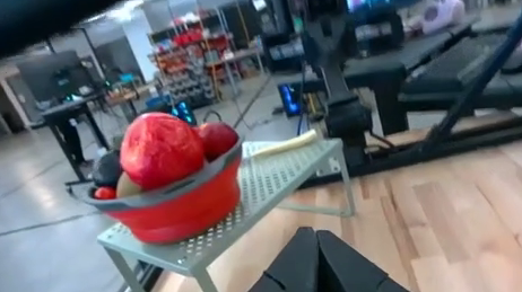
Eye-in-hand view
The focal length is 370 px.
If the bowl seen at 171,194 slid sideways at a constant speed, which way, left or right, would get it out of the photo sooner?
left
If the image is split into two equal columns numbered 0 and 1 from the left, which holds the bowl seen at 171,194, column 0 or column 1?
column 0
